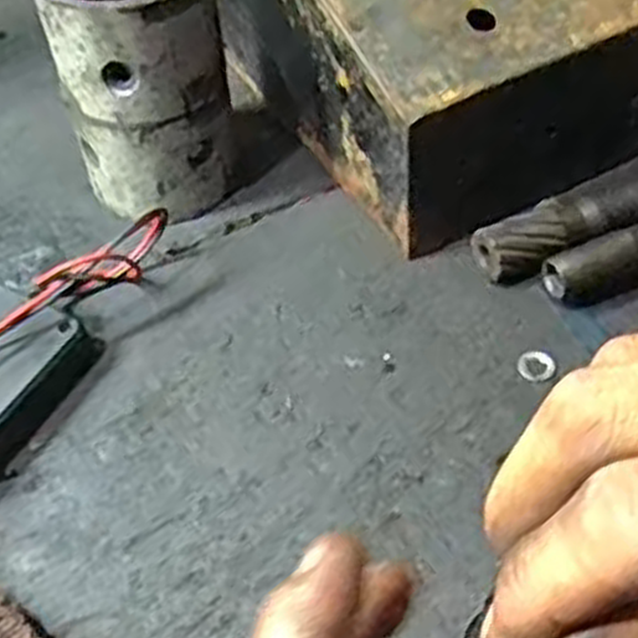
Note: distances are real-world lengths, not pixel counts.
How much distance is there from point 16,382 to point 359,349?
0.127 metres

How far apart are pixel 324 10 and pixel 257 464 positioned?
17.3 cm

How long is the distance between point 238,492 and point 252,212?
0.142 metres

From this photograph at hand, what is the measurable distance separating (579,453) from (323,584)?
2.14 inches

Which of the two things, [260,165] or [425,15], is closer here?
[425,15]

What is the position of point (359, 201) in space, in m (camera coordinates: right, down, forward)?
(0.018, -0.051, 0.421)

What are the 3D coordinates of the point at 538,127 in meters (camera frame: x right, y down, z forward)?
(0.098, -0.086, 0.429)

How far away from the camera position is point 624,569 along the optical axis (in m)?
0.159

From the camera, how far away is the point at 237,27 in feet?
1.541

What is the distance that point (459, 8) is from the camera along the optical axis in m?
0.372

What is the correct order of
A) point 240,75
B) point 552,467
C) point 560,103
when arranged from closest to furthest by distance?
1. point 552,467
2. point 560,103
3. point 240,75

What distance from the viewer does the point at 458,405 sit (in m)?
0.358

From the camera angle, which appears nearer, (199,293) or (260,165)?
(199,293)

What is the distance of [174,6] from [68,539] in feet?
0.637

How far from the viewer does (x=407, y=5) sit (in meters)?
0.373

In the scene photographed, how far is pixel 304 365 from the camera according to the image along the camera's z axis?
0.373 m

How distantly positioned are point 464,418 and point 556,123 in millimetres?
158

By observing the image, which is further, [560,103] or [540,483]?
[560,103]

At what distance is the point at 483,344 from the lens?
37.4cm

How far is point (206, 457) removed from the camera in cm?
34.8

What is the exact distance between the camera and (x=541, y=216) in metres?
0.389

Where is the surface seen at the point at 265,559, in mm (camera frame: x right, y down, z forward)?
(-18, 81, 324)

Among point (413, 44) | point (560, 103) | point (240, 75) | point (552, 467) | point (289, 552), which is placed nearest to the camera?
point (552, 467)
